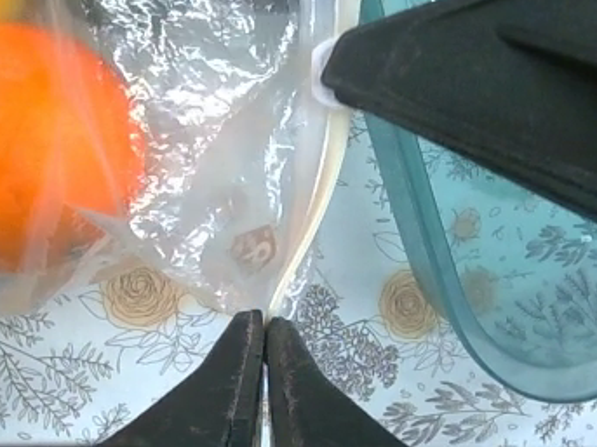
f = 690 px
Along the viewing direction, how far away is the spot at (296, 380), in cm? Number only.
10.3
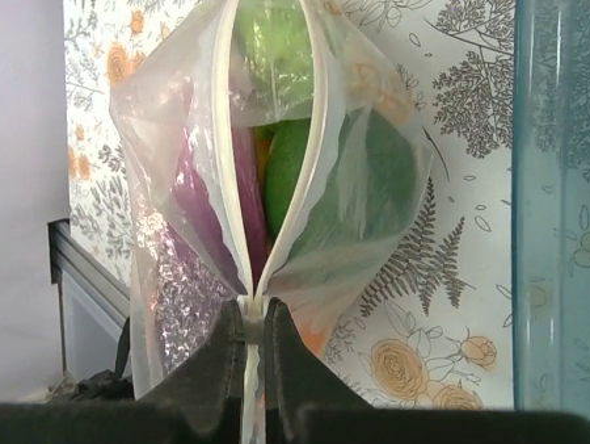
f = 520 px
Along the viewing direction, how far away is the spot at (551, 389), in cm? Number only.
25.1
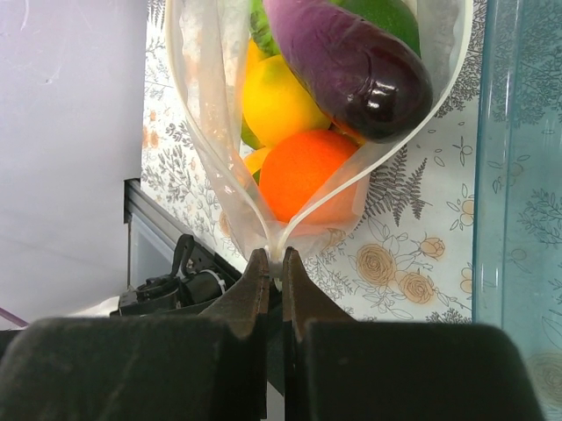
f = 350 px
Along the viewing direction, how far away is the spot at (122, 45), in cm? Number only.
54.2
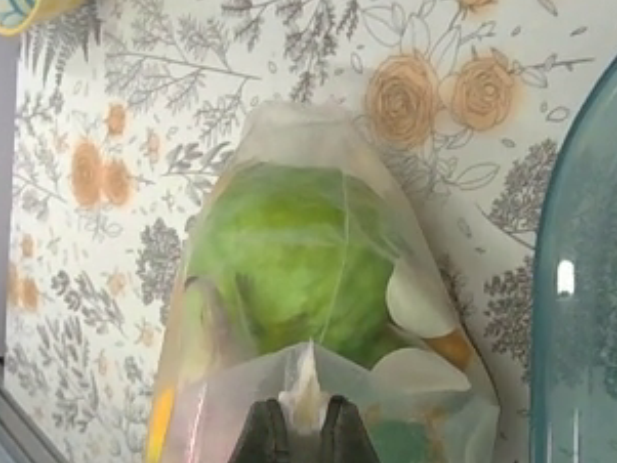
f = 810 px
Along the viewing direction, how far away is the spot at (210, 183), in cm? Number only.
44.1
